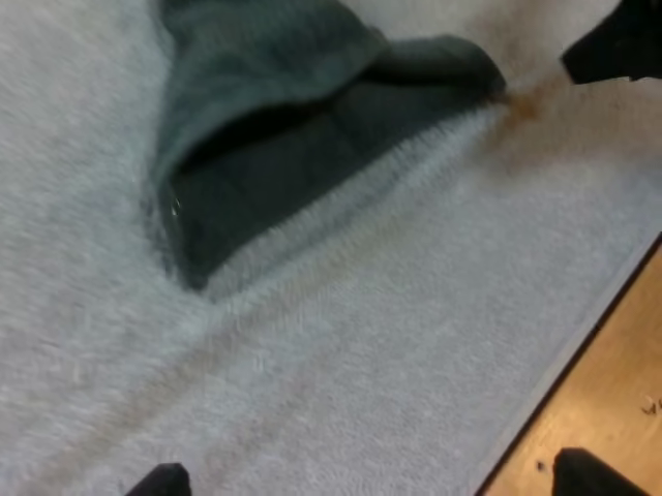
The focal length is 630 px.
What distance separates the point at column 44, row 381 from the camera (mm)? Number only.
311
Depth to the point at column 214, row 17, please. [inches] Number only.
14.1
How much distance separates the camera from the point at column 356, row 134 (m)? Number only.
0.398
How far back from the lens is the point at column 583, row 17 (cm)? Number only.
49.4
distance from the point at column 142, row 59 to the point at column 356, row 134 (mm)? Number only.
138
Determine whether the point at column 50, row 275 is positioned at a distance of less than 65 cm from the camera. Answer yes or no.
yes
